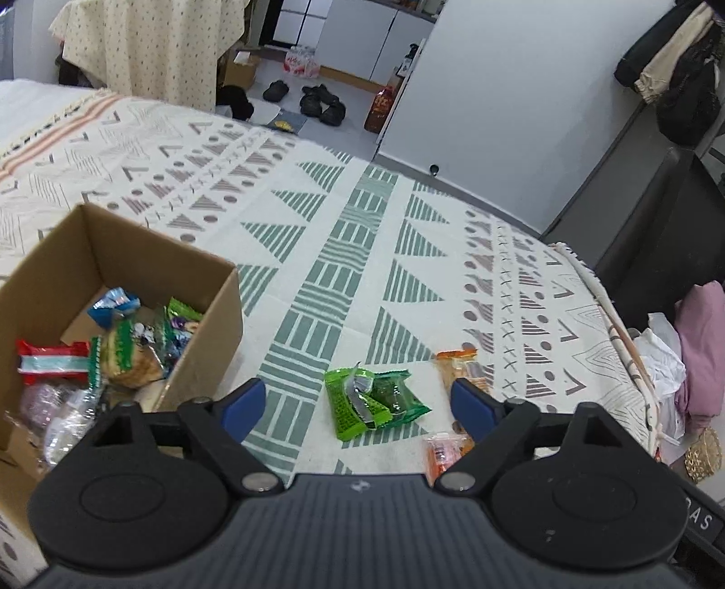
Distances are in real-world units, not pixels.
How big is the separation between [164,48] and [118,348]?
31.33 inches

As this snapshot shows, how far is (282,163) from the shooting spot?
1.526ft

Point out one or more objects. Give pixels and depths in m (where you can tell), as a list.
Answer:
- cardboard box [199,326]
- patterned cloth [344,254]: 0.380 m
- patterned bedspread [362,236]: 0.410 m

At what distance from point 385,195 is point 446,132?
1.055m

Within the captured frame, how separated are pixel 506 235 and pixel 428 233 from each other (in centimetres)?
16.2

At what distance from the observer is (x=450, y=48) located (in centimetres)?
101.2

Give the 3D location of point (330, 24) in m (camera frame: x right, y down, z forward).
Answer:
(-0.215, -2.049, 1.867)

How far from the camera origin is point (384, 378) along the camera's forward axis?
0.263 m

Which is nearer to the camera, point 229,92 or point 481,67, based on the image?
point 481,67

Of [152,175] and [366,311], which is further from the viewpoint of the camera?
[152,175]

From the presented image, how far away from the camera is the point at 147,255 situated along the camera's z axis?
0.662 feet

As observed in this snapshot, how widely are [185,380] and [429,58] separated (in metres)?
1.411

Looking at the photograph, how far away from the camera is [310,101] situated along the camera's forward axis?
62.66 inches

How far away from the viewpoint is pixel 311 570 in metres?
0.038

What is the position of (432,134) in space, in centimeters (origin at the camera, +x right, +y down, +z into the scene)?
(31.6, -72.9, 132.2)

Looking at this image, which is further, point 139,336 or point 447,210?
point 447,210

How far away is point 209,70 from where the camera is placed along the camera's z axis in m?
0.670

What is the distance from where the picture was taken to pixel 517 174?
1332mm
